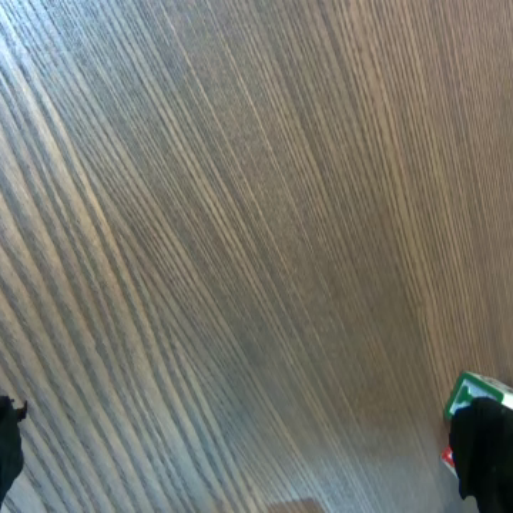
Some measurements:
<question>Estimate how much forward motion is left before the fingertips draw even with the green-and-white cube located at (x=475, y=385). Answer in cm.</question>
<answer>13.7 centimeters more.</answer>
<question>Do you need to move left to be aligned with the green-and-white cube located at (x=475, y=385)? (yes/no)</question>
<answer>no</answer>
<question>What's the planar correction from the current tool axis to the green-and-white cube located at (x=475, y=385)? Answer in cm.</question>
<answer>It's 13.3 centimeters to the right and 11.2 centimeters down in the gripper's frame.</answer>
